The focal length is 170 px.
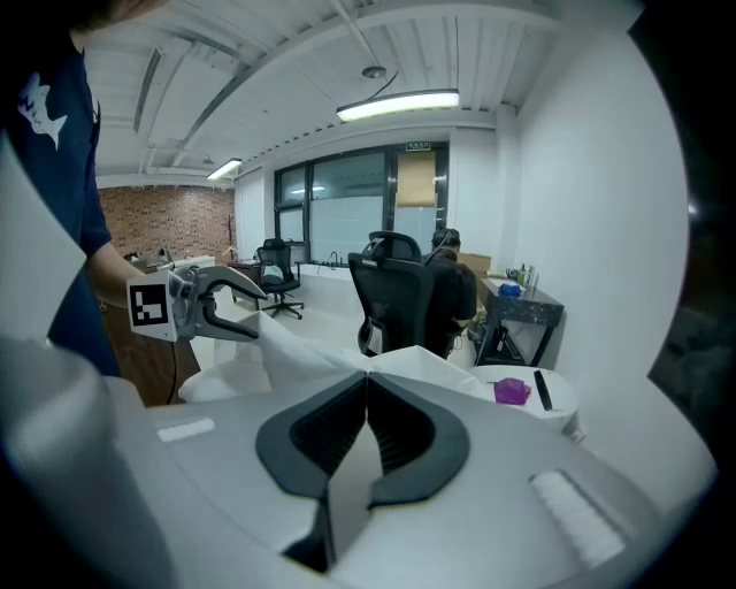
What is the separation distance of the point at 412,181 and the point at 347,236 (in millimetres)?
1408

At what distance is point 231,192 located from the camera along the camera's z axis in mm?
3379

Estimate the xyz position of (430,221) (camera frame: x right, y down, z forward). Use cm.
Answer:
(92.3, -100.7, 243.6)

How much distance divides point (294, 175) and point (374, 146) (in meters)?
1.812

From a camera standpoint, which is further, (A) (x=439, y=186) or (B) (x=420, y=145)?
(A) (x=439, y=186)

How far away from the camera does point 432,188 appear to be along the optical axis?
2289 millimetres

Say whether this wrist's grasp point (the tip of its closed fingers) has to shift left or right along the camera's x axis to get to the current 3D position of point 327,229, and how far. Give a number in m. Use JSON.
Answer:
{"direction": "left", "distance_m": 0.785}

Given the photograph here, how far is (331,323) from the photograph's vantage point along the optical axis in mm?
2263

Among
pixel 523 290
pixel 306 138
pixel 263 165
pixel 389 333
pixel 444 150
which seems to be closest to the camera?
pixel 389 333

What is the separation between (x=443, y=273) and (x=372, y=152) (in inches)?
106.10

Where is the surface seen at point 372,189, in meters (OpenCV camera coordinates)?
(0.046, -1.634, 2.633)

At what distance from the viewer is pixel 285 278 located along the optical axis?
242.3 cm

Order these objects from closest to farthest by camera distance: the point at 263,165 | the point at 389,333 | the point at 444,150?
1. the point at 389,333
2. the point at 444,150
3. the point at 263,165

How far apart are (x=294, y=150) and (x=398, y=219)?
2.269 metres

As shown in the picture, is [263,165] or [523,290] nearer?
[523,290]

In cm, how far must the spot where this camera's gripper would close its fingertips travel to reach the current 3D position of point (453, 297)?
85.9

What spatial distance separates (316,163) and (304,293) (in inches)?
99.50

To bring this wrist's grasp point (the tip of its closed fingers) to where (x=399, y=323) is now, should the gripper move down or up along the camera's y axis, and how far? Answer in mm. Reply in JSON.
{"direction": "down", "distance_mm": 123}

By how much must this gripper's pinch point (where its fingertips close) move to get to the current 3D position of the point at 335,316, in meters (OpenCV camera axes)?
(-0.483, 0.359, 2.348)

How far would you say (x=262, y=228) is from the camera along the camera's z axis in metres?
3.319

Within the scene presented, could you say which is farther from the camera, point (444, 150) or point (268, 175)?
point (268, 175)

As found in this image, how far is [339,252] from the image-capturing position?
3135 mm

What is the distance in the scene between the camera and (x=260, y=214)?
128.13 inches

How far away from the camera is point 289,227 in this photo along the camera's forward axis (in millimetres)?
3478

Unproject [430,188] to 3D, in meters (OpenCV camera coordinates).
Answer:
(0.917, -1.498, 2.304)

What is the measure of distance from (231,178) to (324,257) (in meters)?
3.258

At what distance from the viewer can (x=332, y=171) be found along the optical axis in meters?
2.812
